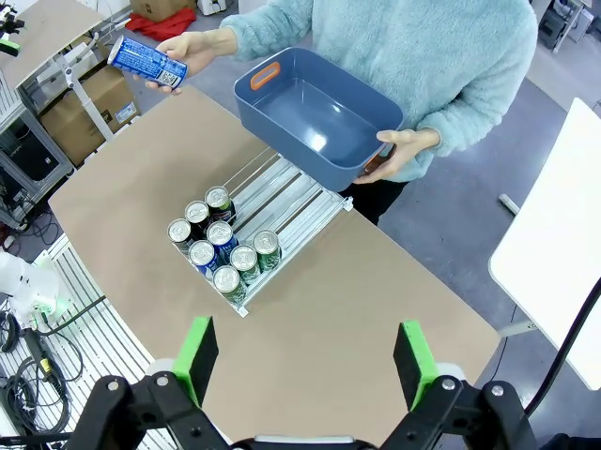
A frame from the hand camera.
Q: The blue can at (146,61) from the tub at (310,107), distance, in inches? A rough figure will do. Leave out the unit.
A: 14
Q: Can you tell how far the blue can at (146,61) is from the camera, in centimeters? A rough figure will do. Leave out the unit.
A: 45
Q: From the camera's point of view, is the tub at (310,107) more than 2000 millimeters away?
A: No.
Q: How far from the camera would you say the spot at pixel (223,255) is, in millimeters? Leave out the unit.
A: 682
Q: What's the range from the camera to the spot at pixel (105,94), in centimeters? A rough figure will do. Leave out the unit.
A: 167
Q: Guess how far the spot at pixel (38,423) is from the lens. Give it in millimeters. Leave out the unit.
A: 689
